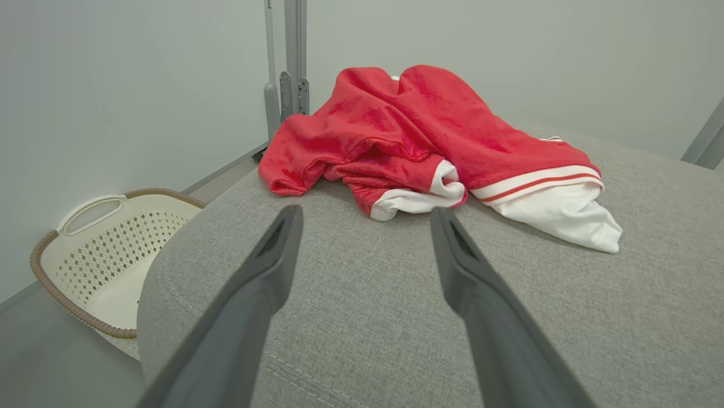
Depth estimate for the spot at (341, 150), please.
270 millimeters.
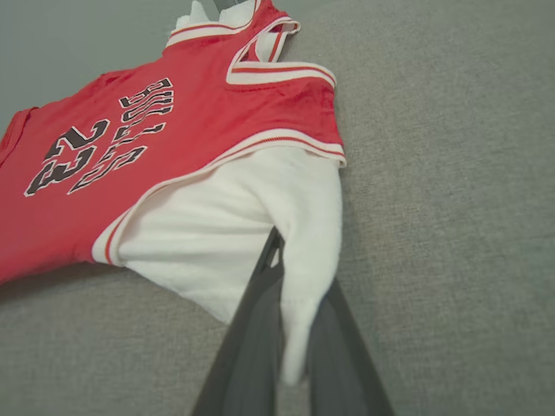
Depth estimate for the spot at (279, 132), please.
166 millimeters.
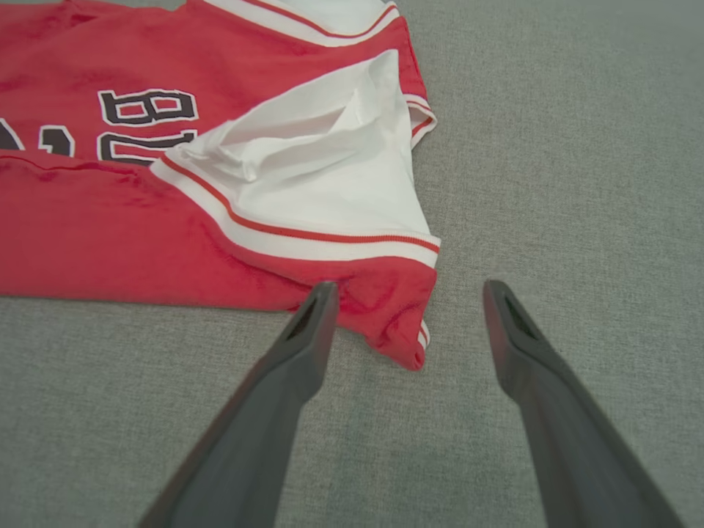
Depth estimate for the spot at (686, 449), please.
158 millimeters.
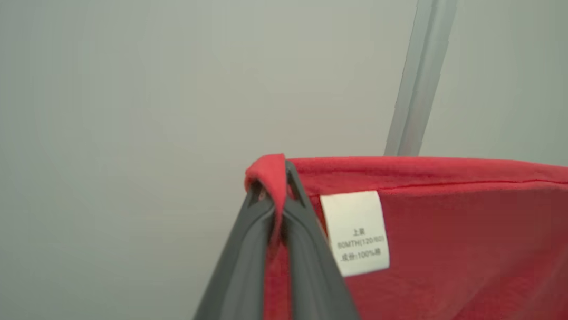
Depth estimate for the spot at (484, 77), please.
463 millimeters.
